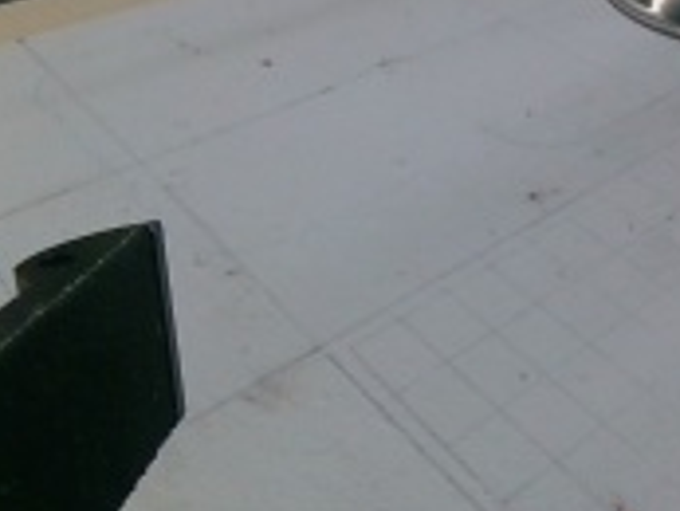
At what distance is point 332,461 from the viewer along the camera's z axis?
0.798 ft

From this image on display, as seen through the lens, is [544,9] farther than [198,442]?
Yes

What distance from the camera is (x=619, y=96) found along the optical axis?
0.375m

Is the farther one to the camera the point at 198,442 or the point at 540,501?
the point at 198,442

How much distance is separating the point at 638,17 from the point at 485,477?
0.961ft

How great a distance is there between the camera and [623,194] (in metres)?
0.323

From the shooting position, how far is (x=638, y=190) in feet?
1.061

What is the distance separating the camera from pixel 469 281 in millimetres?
293

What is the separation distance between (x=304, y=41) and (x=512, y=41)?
10.4cm

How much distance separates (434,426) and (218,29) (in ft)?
0.869

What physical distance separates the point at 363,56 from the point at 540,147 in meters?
0.109

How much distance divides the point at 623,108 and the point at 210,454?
23.4 centimetres

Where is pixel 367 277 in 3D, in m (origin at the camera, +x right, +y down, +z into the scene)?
(0.011, 0.007, 0.298)

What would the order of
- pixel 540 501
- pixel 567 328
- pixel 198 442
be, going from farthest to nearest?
pixel 567 328
pixel 198 442
pixel 540 501

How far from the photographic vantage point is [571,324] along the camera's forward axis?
27.4 centimetres

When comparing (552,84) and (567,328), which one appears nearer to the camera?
(567,328)

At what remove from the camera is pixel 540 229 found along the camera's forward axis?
310 millimetres

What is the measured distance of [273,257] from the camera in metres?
0.309

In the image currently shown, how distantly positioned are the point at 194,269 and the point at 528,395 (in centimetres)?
12.4

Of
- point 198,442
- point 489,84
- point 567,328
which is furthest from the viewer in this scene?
point 489,84

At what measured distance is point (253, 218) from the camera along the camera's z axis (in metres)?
0.326

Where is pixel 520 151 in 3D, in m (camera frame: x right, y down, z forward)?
(0.076, -0.043, 0.348)

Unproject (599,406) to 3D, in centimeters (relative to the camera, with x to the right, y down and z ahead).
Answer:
(7.8, 4.6, 24.9)
